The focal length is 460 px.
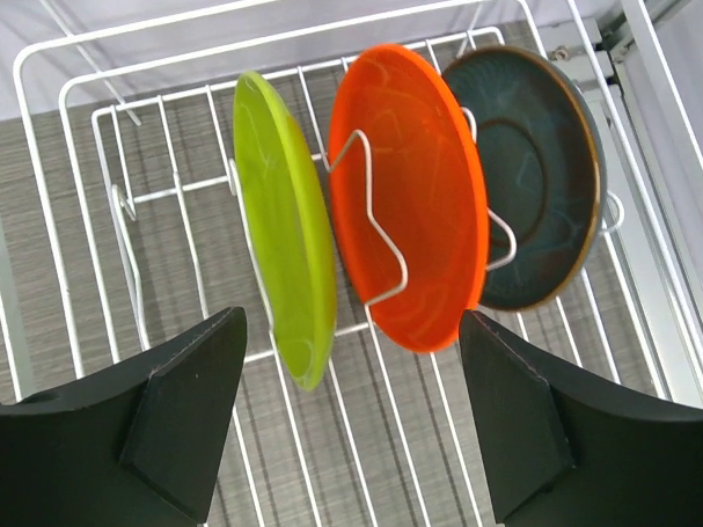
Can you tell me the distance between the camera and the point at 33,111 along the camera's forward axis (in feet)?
0.973

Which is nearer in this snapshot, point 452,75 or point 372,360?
point 452,75

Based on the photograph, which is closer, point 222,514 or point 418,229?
point 418,229

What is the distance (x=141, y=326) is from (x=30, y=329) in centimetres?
6.7

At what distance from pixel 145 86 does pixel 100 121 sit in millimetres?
39

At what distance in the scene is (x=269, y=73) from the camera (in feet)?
1.031

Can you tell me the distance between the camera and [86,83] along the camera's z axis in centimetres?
28.6

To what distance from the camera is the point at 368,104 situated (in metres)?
0.231

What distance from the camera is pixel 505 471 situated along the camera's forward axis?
10.2 cm

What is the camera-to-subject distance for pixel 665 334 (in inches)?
12.35

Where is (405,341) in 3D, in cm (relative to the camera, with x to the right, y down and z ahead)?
(2.8, 4.0, 23.5)

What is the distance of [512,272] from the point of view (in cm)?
22.9

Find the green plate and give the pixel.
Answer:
(290, 253)

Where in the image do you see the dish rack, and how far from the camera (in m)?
(73,234), 0.291 m

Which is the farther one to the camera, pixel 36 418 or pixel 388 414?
pixel 388 414

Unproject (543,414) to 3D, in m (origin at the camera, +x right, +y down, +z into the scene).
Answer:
(0.035, 0.027, 0.080)

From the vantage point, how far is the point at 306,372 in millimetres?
203

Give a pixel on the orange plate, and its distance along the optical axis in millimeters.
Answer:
(415, 207), 217 millimeters

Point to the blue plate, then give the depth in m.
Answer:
(541,177), 0.207 m

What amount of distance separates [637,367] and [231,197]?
301 mm

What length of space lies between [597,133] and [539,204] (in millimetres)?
43
